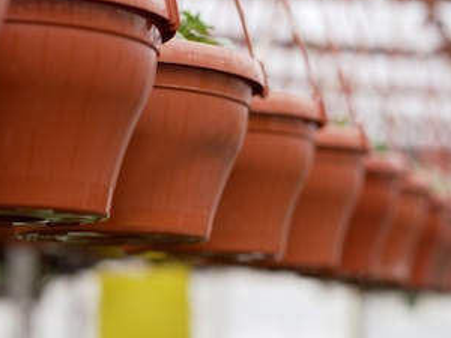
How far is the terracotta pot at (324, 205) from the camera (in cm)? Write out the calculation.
Opposite edges: (350, 124), (308, 268)
True size: about 19.7 cm
Apparent size = sqrt((350 - 308)^2 + (268 - 124)^2) = 150 px
Focal length: about 1340 px
Depth = focal length * true size / apparent size = 1340 * 19.7 / 150 = 176.0 cm
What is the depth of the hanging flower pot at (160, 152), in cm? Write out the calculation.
Opposite edges: (245, 54), (97, 243)
True size: about 19.7 cm
Apparent size = sqrt((245 - 97)^2 + (243 - 54)^2) = 240 px
Depth = focal length * true size / apparent size = 1340 * 19.7 / 240 = 110.0 cm
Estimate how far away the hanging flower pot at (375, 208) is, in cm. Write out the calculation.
Opposite edges: (388, 156), (356, 277)
True size: about 20.0 cm
Apparent size = sqrt((388 - 356)^2 + (277 - 156)^2) = 125 px
Depth = focal length * true size / apparent size = 1340 * 20.0 / 125 = 214.4 cm
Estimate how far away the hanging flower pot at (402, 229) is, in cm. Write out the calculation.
Opposite edges: (422, 181), (388, 282)
True size: about 19.3 cm
Apparent size = sqrt((422 - 388)^2 + (282 - 181)^2) = 107 px
Depth = focal length * true size / apparent size = 1340 * 19.3 / 107 = 241.7 cm
